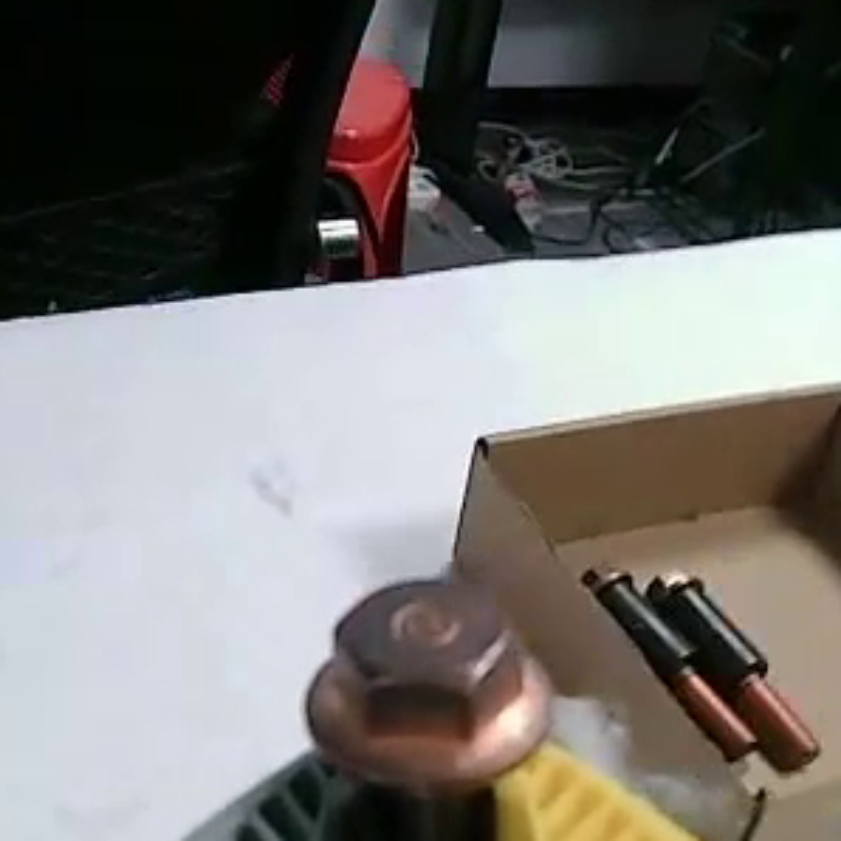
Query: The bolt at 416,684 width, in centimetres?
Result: 2.0 centimetres
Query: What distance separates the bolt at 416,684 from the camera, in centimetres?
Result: 10.7 centimetres
